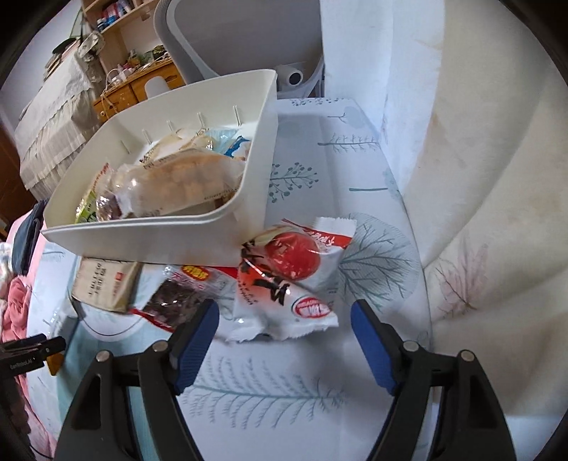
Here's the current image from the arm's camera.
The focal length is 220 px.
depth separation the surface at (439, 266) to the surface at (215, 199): 3.4 centimeters
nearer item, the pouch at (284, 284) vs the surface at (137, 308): The pouch at (284, 284)
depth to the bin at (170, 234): 12.3 centimeters
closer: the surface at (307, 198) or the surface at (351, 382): The surface at (351, 382)
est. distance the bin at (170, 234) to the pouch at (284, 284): 7.7 centimeters
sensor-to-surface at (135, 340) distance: 15.8 centimeters
